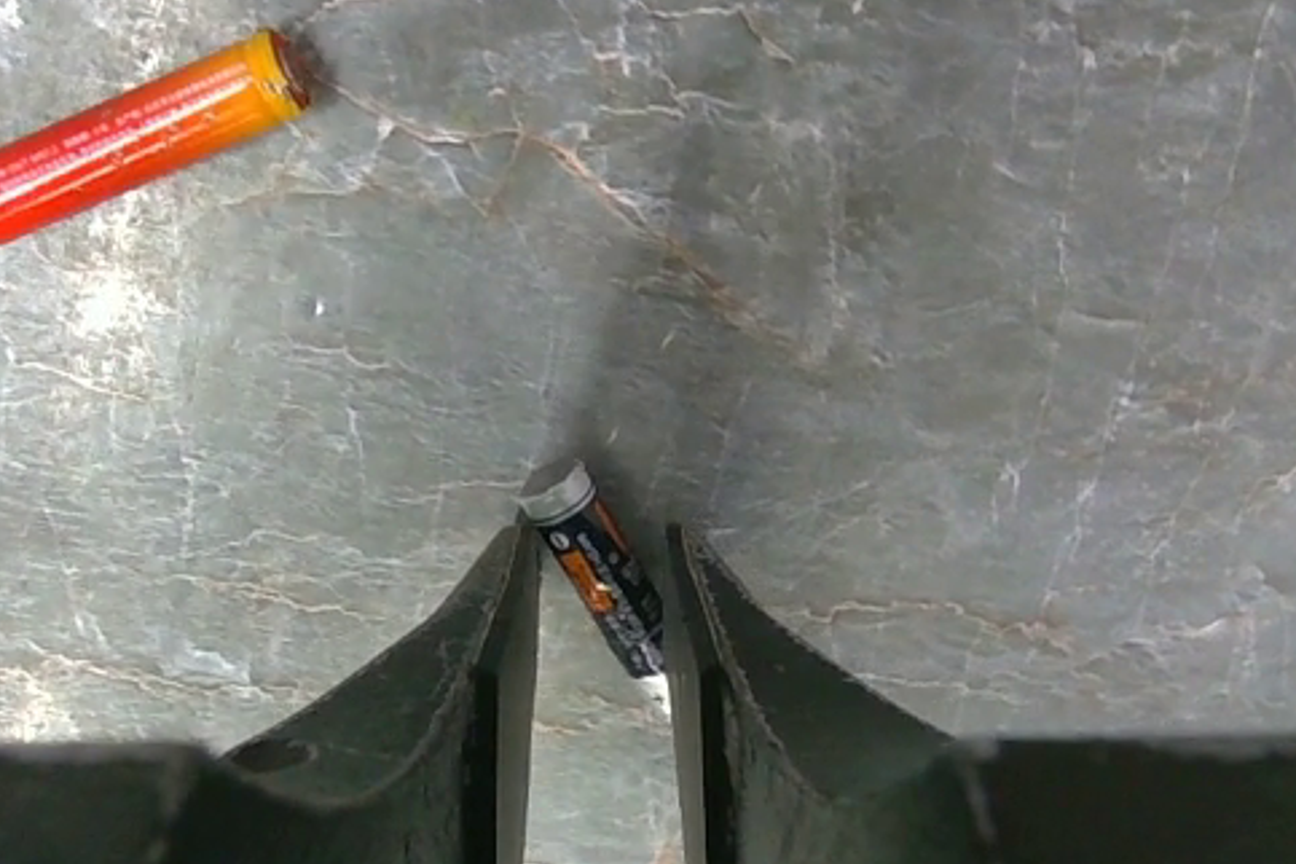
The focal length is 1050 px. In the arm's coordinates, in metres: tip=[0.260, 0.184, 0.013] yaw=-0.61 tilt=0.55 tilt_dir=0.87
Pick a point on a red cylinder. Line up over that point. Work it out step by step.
Red cylinder: pixel (65, 167)
Where the gripper would land: (596, 551)
Gap right in the picture ≈ -0.063 m
Gap up in the picture ≈ 0.055 m
Picture right, in the arm's axes = (cos(yaw), sin(yaw)) = (cos(-0.61), sin(-0.61)) = (0.820, -0.573)
Picture up, in the arm's axes = (-sin(yaw), cos(yaw)) = (0.573, 0.820)
Move = gap right × picture right + gap up × picture up = -0.063 × (0.820, -0.573) + 0.055 × (0.573, 0.820) = (-0.020, 0.081) m
Target = tip + move = (0.260, 0.184) + (-0.020, 0.081) = (0.240, 0.265) m
Length of the move = √((-0.020)² + 0.081²) = 0.083 m
Lined up before moving (within 0.02 m)? 0.083 ≥ 0.02, so no
